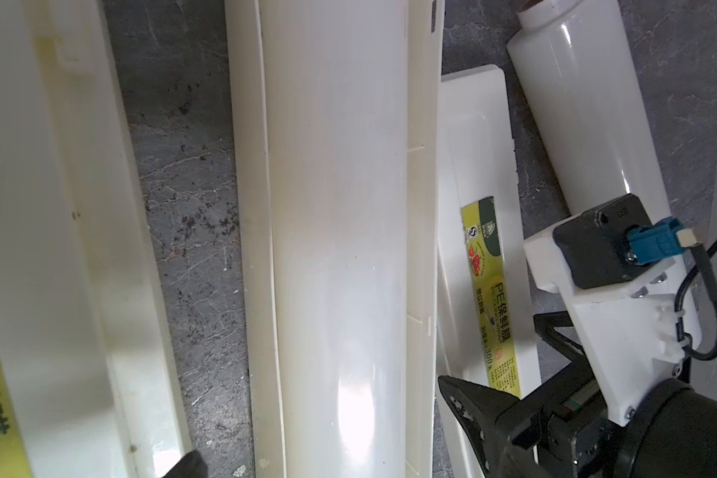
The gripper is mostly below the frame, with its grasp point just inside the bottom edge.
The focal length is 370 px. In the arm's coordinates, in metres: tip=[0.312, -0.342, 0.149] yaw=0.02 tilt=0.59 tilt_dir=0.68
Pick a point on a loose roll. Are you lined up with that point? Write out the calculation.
Loose roll: pixel (586, 96)
Spot straight below the gripper: (271, 369)
Gap right in the image ≈ 0.217 m
Gap up in the image ≈ 0.136 m
Image right, in the arm's axes = (cos(yaw), sin(yaw)) = (cos(0.02), sin(0.02)) = (1.000, 0.020)
Image up, in the arm's axes = (-sin(yaw), cos(yaw)) = (-0.020, 1.000)
Move = gap right × image right + gap up × image up = 0.217 × (1.000, 0.020) + 0.136 × (-0.020, 1.000) = (0.214, 0.140) m
Goal = tip + move = (0.312, -0.342) + (0.214, 0.140) = (0.526, -0.202) m
Distance to move = √(0.214² + 0.140²) = 0.256 m
Lined up (within 0.02 m)? 0.256 ≥ 0.02, so no
